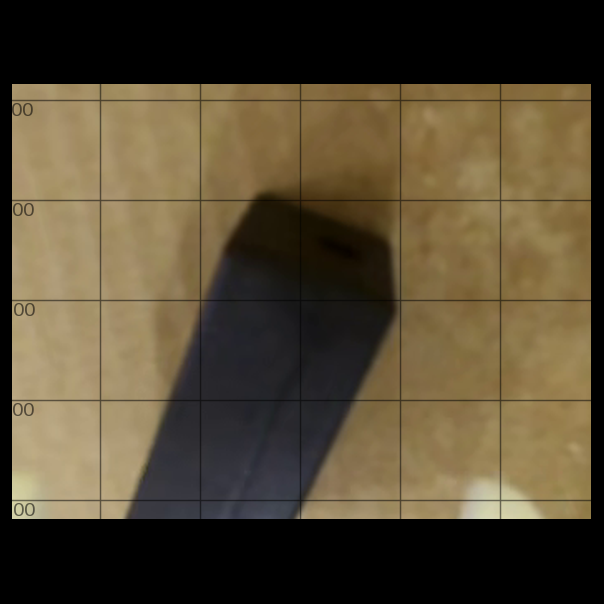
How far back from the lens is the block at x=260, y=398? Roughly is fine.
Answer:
Approx. 5 in
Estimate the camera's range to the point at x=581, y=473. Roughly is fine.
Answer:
Approx. 6 in
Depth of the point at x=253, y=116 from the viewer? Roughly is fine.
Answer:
Approx. 5 in
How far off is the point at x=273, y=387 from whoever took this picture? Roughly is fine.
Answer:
Approx. 5 in
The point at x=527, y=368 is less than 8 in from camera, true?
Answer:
Yes
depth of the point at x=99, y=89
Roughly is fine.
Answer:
Approx. 5 in
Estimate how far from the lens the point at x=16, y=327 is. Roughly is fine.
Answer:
Approx. 5 in
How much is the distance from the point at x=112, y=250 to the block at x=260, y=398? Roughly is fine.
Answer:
Approx. 1 in
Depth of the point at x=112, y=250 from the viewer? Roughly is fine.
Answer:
Approx. 5 in
